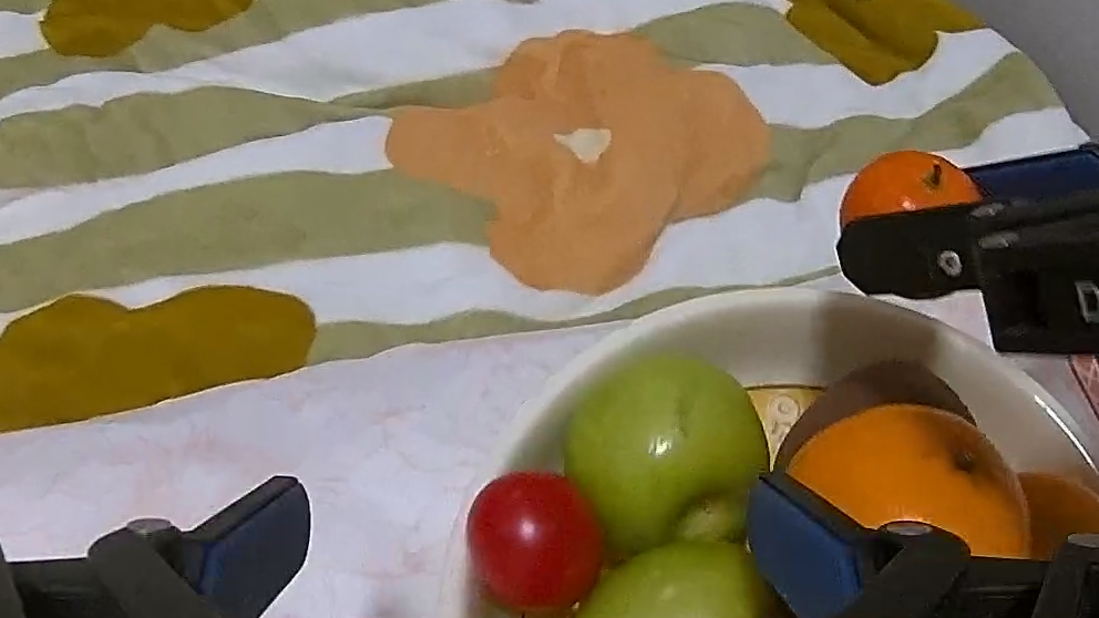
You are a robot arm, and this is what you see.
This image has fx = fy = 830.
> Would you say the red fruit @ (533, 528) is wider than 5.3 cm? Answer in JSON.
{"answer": false}
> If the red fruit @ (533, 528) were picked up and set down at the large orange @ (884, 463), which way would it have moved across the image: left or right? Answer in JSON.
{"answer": "right"}
